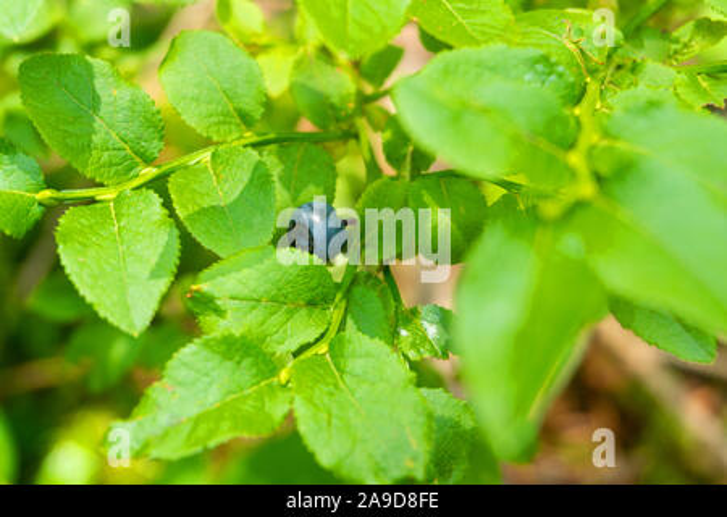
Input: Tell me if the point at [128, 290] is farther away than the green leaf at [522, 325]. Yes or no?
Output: Yes.
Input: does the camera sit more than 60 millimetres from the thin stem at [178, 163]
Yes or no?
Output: Yes.
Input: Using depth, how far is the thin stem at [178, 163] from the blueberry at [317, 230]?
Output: Best guess: 2 centimetres.
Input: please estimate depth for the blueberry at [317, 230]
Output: Its depth is about 13 centimetres.
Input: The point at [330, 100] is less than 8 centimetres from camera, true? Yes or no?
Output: No.
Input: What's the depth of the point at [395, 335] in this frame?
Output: Close to 13 centimetres.
